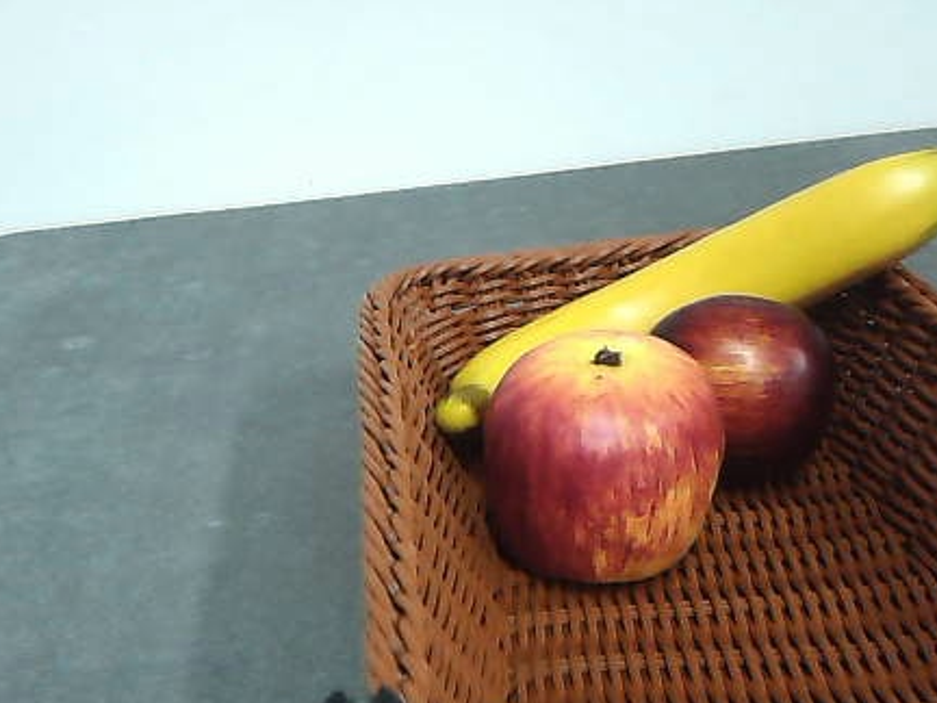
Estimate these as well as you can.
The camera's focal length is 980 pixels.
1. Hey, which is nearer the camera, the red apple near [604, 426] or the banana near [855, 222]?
red apple
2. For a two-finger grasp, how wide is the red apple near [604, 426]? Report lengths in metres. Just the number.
0.067
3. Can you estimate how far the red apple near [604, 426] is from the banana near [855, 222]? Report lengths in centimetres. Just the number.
14.1
